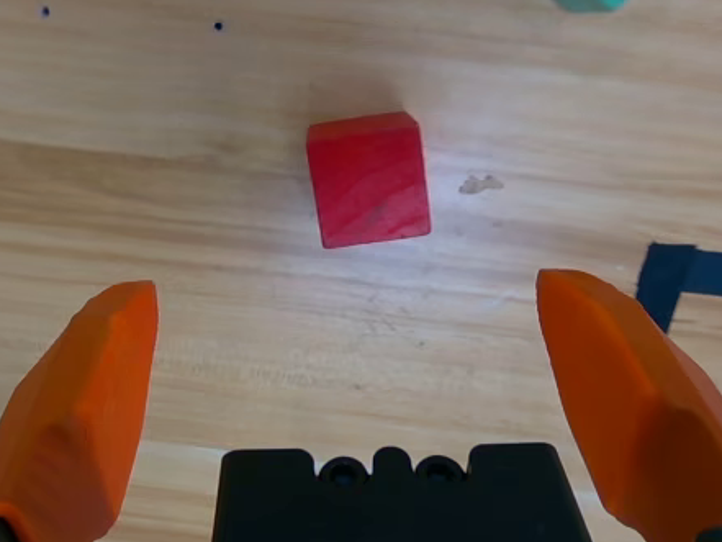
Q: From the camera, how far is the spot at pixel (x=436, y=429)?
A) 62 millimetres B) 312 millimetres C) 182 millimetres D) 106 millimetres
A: B) 312 millimetres
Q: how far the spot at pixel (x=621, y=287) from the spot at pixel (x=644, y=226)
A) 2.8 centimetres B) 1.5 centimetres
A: A) 2.8 centimetres
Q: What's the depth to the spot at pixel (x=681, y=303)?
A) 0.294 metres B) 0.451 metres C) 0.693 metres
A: A) 0.294 metres
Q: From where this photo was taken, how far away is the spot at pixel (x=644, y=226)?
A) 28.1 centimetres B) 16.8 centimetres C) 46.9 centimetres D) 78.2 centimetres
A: A) 28.1 centimetres
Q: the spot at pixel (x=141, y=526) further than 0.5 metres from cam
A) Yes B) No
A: B) No
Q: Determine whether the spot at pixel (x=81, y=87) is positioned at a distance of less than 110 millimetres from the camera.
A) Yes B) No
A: B) No
